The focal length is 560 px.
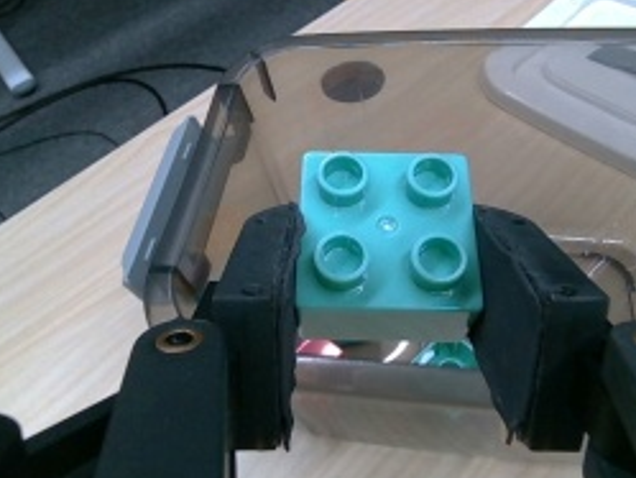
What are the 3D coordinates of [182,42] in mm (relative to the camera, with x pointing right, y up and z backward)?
(-385, 562, -1580)

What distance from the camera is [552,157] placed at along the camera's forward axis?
10.89 inches

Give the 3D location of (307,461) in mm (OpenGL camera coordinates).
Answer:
(-5, -108, -272)

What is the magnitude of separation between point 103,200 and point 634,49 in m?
0.33

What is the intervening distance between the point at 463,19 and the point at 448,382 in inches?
14.94

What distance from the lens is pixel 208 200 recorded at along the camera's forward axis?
0.22 meters

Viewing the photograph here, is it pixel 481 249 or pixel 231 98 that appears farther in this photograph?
pixel 231 98

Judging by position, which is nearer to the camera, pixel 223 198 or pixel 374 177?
pixel 374 177

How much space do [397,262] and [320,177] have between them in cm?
2.2

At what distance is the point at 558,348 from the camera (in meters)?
0.07

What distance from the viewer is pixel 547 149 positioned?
0.900ft

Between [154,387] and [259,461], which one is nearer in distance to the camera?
[154,387]

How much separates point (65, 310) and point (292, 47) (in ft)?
0.70

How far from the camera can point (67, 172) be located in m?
1.34

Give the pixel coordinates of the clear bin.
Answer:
(512,44)

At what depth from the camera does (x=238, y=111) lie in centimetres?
24.5

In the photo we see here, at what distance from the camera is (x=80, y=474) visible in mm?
65

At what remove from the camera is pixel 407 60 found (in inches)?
9.78
